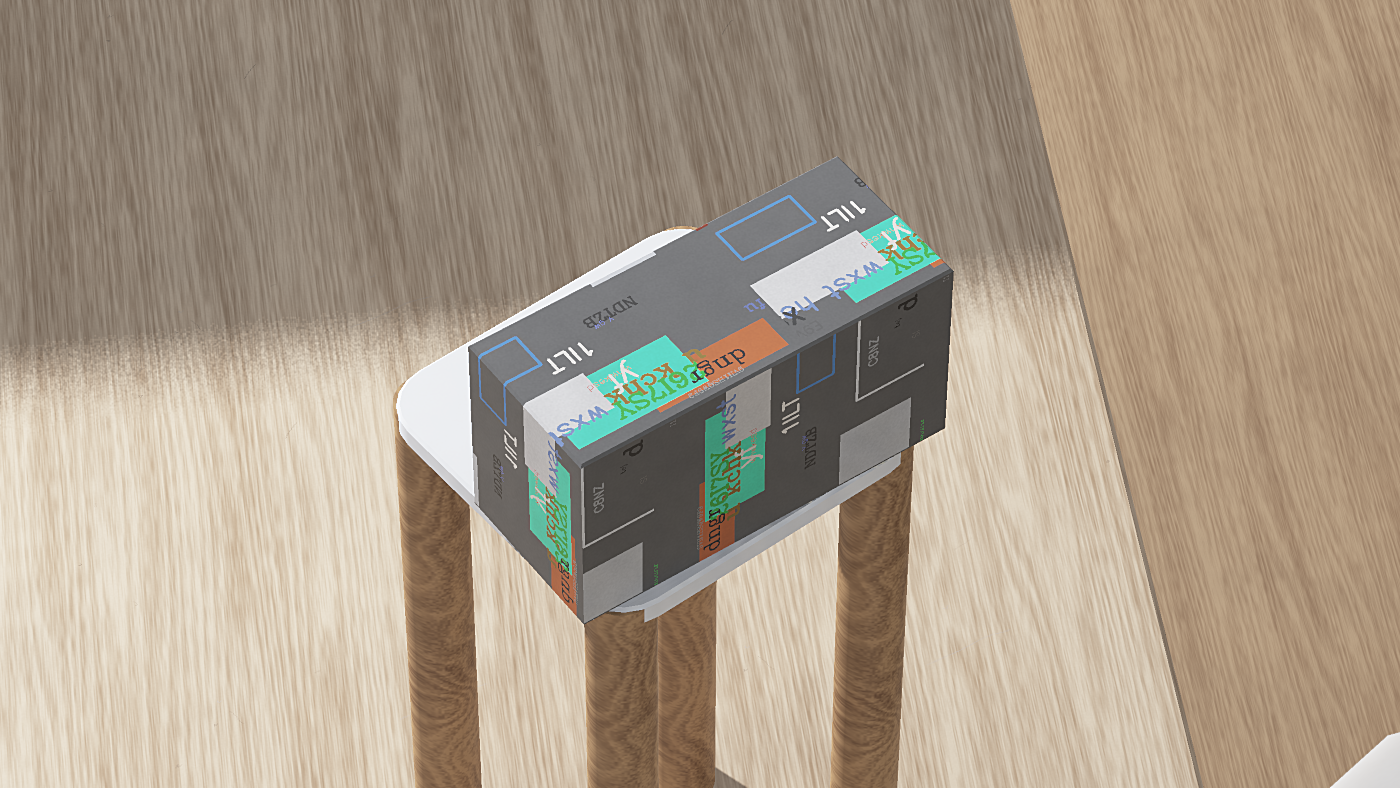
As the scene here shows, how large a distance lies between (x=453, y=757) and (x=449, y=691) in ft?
0.107

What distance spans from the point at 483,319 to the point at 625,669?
41.7cm

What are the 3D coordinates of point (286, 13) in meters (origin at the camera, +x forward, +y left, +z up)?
(2.061, 0.154, 0.142)

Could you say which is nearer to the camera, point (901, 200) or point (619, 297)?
point (619, 297)

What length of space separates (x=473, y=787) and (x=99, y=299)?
0.324m

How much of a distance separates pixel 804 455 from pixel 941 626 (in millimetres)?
327

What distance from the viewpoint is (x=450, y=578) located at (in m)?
1.638

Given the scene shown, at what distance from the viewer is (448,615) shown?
165.0 cm

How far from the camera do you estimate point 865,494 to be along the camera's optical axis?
62.74 inches

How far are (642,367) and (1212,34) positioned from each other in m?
1.824

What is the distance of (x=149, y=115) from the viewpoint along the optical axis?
2025mm

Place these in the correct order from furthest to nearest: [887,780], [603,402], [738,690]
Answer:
[738,690]
[887,780]
[603,402]

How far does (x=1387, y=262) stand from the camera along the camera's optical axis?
124.83 inches

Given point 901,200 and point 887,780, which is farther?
point 901,200

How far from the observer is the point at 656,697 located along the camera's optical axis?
1579 mm

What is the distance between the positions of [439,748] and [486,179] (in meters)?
0.359

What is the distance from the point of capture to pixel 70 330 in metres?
1.955

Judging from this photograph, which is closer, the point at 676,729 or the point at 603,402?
the point at 603,402

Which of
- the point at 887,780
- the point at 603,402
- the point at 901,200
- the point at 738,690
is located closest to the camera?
the point at 603,402

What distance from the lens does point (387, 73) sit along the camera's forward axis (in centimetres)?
204.0

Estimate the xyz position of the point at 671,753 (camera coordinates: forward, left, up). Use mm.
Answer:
(1797, 9, -117)

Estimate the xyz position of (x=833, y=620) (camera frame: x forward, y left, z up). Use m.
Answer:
(1.868, -0.045, -0.077)

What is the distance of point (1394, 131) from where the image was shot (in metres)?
3.240
